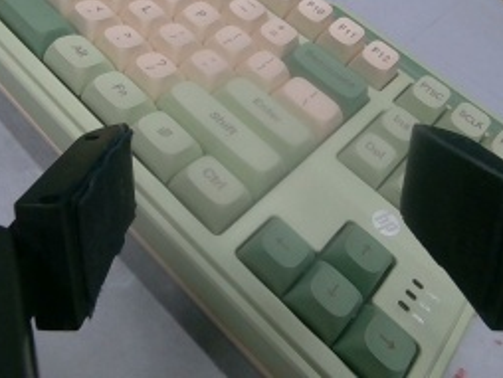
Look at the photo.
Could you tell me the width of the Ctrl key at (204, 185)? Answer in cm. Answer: 2.2 centimetres
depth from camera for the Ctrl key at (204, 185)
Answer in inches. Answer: 5.3 inches
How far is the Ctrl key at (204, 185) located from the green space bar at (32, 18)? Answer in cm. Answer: 9.5 centimetres
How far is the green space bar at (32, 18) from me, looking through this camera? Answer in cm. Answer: 16.3 centimetres
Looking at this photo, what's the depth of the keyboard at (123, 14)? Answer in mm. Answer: 180 millimetres
